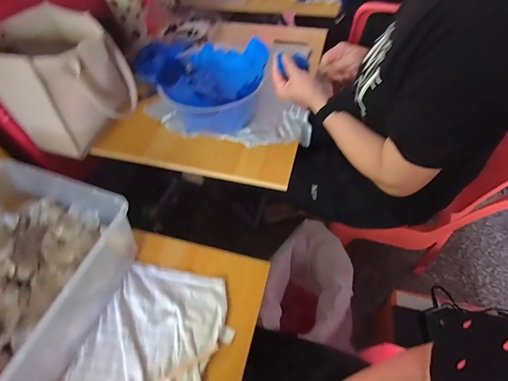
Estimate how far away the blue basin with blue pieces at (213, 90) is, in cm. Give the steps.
Edge pixels: (158, 86), (261, 86)
True size ≈ 23.0 cm
Size in pixels = 261 - 158 = 103 px
Focal length ≈ 300 px
Distance from the camera = focal length × true size / size in pixels = 300 × 23.0 / 103 = 67.0 cm
